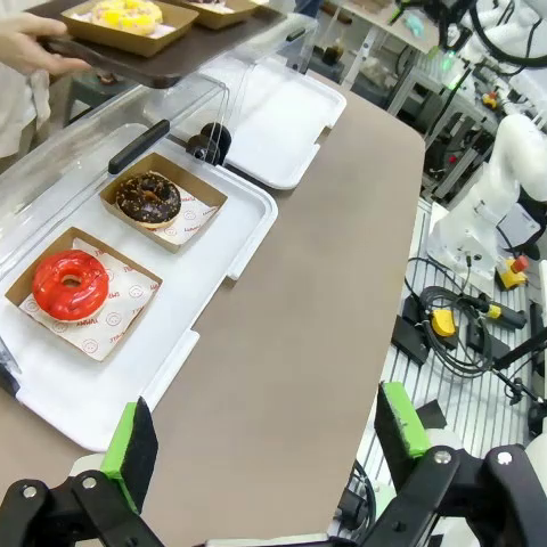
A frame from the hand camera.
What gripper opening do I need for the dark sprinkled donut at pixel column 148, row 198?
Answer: The dark sprinkled donut at pixel column 148, row 198: about 3.7 inches.
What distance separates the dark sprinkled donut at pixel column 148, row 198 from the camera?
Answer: Roughly 21.9 inches from the viewpoint.
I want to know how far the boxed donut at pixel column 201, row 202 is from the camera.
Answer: 24.1 inches, roughly.
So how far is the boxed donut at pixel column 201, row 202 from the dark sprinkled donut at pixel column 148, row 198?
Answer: Around 3.5 inches, point to point.
